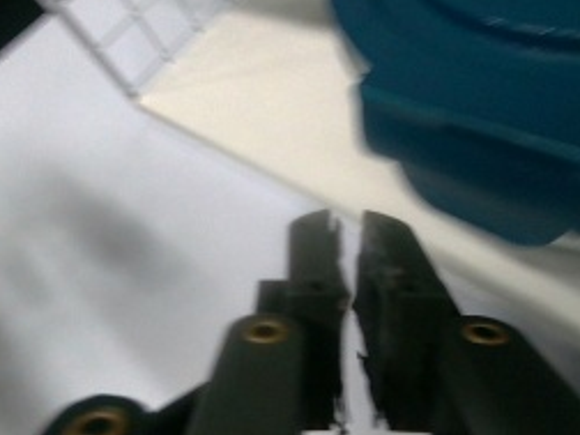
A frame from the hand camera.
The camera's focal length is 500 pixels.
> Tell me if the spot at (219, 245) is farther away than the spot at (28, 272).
Nope
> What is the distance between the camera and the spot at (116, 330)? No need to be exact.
Approximately 8 in
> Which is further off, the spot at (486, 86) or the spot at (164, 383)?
The spot at (164, 383)
